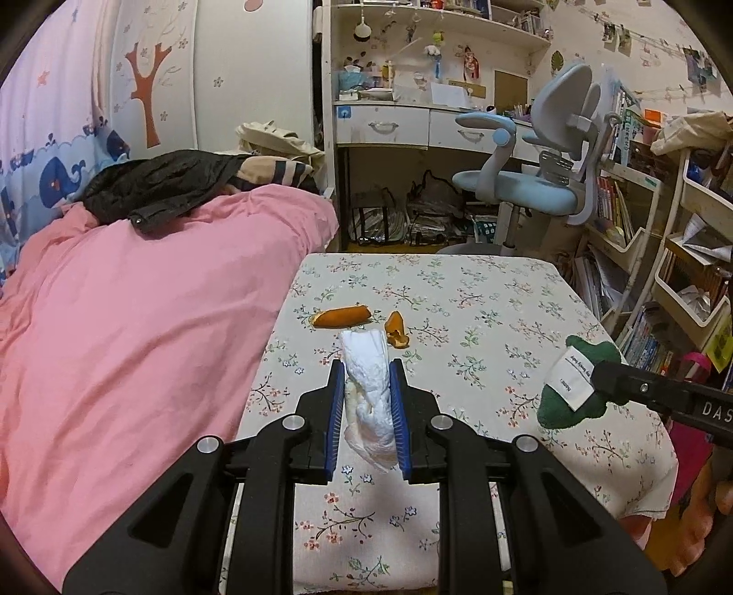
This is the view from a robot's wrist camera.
1. How far off is the floral tablecloth at (481,321) from whoever took this picture?
Around 36.9 cm.
2. What's the range from the camera to the white label at (571,382)?
Around 12.9 cm.
3. Would you say the blue-grey desk chair at (536,183) is behind the pink cover at (138,298), depth-wise, from the camera's view? (yes/no)
Yes.
4. Now determine: the black jacket at (156,188) or the spot at pixel (209,398), which is farther from the camera?
The black jacket at (156,188).
5. Which of the crumpled white tissue at (369,389) and the spot at pixel (399,75) is at the greater distance from the camera?
The spot at pixel (399,75).
6. Is it the case that the spot at pixel (376,73) is closer to the camera than the spot at pixel (285,165)? (yes/no)
No.
7. Identify the one closer to the camera: the spot at pixel (145,192) or the spot at pixel (494,379).
The spot at pixel (494,379).
8. distance camera the spot at pixel (550,147)
Around 56.0 cm.
